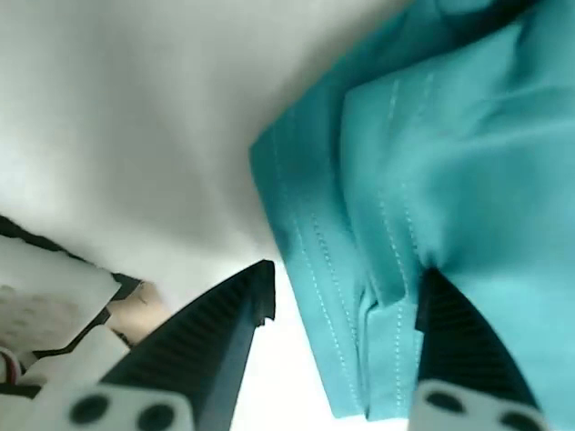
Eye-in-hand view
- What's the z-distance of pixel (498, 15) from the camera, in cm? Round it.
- That's 8 centimetres.
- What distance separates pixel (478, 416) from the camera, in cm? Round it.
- Approximately 7 centimetres.
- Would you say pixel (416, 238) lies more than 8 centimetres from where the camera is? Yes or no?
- yes
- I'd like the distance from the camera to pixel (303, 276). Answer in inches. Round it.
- About 5 inches from the camera.
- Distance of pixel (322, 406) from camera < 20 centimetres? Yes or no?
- yes
